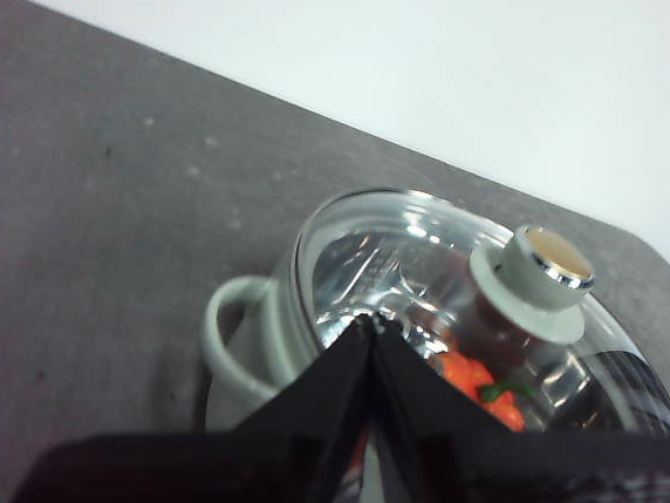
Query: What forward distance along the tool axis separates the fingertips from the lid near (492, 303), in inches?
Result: 5.1
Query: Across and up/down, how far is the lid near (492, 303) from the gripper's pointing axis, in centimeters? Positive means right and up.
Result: 6.0, -5.9
